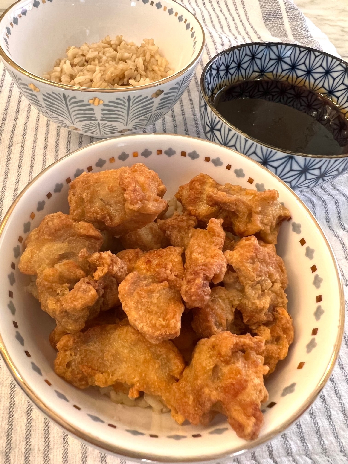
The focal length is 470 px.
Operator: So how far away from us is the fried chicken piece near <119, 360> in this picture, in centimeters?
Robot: 20.6
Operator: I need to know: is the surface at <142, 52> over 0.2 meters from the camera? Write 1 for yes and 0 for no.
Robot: 1
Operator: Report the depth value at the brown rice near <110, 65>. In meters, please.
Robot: 0.321
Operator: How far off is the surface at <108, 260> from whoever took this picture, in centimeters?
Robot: 21.0
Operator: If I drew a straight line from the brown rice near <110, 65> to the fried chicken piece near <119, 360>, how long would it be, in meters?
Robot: 0.207
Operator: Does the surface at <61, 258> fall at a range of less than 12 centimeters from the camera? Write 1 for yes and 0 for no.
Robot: 0
